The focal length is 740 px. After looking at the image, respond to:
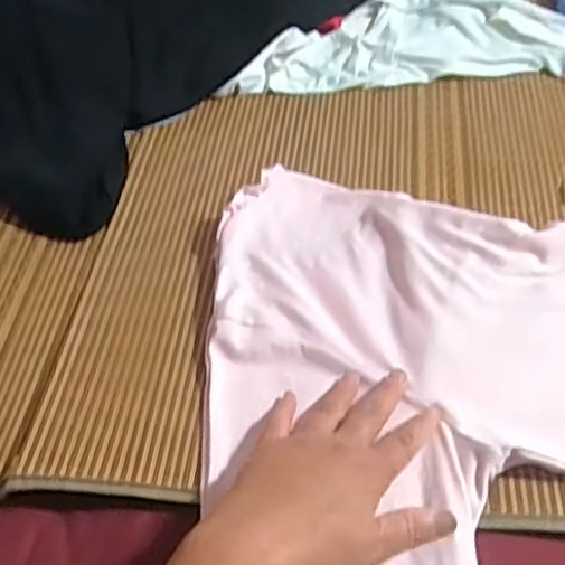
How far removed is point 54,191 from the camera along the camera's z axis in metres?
0.655

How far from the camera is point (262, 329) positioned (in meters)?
0.544

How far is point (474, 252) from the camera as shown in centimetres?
58.0

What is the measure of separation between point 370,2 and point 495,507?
2.037 feet

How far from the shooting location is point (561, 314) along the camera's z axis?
1.824 feet

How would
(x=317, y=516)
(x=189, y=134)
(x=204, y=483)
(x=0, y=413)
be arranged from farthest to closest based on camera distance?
(x=189, y=134), (x=0, y=413), (x=204, y=483), (x=317, y=516)

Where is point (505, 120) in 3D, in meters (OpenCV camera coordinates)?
(0.216, -0.157, 0.737)

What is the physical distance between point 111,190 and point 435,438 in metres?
0.357

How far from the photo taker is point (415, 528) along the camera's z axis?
0.418 metres

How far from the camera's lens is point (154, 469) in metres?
0.485

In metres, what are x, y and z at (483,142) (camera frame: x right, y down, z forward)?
(0.189, -0.130, 0.710)

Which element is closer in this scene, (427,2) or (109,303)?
(109,303)

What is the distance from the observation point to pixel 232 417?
0.499 meters

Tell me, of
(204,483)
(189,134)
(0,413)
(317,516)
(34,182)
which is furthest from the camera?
(189,134)

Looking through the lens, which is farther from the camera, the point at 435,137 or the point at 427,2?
the point at 427,2

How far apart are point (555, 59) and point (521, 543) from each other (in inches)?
21.22

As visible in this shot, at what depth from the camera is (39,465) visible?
1.567 ft

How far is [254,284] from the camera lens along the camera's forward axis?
22.77 inches

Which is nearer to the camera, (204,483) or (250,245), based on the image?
(204,483)

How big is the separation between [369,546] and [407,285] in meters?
0.229

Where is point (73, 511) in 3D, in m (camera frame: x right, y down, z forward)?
(-0.135, 0.148, 0.467)

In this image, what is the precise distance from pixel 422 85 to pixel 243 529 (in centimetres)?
54.8

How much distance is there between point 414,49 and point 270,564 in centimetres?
60.5
